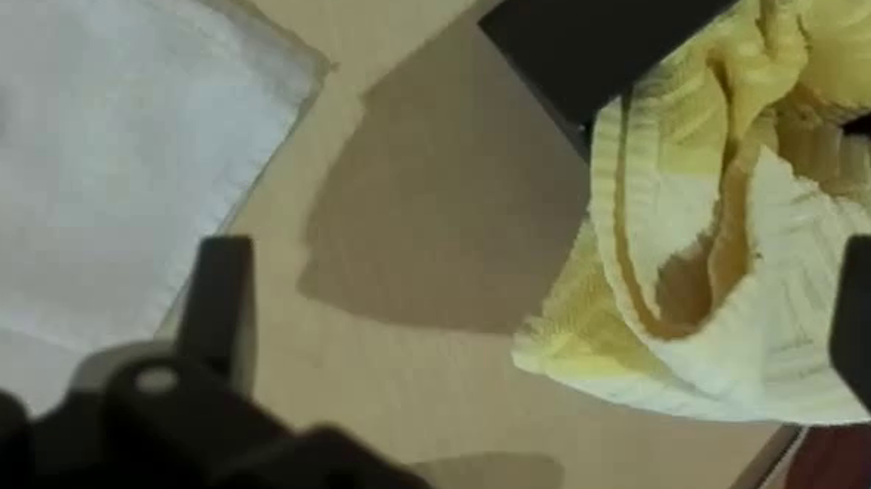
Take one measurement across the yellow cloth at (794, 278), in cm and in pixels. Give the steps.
Actual size ≈ 14.1 cm
Edge pixels: (722, 14), (835, 424)
Size in the image = √((835 − 722)² + (424 − 14)²) = 425 px
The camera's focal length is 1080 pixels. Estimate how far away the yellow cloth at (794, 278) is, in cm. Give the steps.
Distance = focal length × actual size / size in the image = 1080 × 14.1 / 425 = 35.8 cm
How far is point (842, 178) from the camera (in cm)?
41.3
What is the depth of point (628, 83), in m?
0.360
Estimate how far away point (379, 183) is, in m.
0.487
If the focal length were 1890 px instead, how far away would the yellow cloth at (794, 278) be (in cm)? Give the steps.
Distance = focal length × actual size / size in the image = 1890 × 14.1 / 425 = 62.7 cm
